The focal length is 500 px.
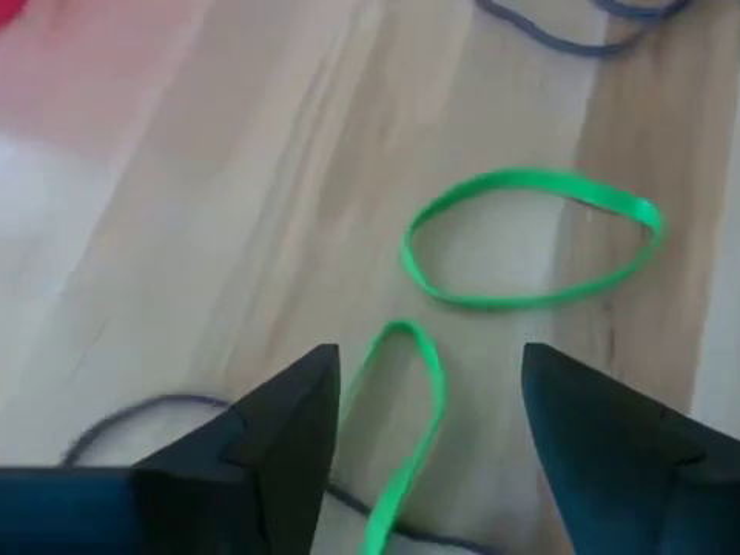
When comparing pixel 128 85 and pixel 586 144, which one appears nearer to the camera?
pixel 586 144

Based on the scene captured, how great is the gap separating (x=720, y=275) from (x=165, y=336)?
0.514 feet

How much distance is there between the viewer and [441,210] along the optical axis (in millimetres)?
147

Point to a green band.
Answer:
(412,409)

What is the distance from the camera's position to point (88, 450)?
0.14 m

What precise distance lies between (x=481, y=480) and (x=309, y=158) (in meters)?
0.10

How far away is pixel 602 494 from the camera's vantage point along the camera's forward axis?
0.239 feet

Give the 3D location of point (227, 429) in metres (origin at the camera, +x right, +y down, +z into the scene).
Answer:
(-0.019, 0.020, 0.068)

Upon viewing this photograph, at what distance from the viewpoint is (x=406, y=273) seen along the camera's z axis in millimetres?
142

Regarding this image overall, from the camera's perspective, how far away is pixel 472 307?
0.452 ft

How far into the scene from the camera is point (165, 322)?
14.4cm

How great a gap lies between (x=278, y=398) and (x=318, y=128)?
105mm

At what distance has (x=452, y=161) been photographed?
152 mm

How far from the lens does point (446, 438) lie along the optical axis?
0.420 ft

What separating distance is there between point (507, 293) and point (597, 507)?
71mm

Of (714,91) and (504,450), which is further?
(714,91)

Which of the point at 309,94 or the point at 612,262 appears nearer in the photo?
the point at 612,262

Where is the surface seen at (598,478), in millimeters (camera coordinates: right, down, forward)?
(35, 31, 74)
